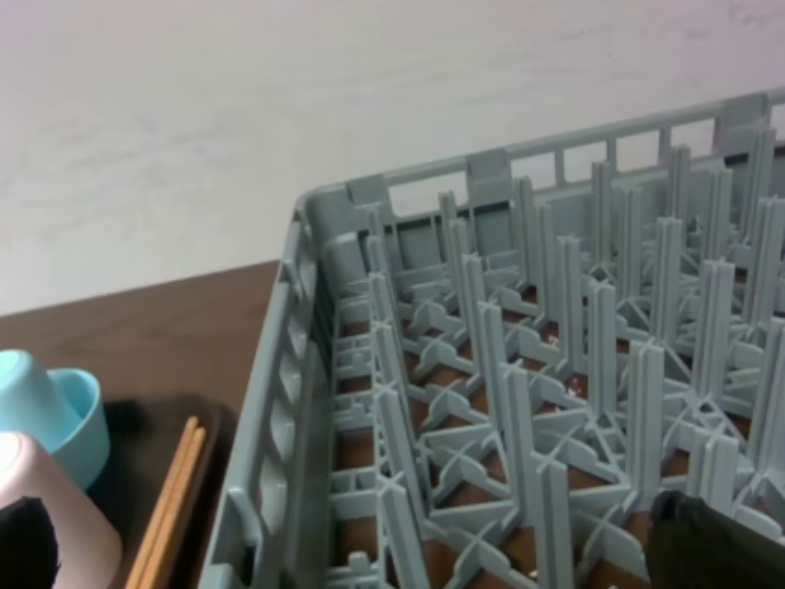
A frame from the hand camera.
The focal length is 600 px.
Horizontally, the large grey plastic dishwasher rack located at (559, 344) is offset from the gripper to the right.
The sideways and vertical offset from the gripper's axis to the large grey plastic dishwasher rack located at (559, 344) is 14 cm right and 9 cm down.
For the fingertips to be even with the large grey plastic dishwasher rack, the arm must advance 27 cm.
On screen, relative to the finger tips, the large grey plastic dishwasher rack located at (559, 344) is higher.
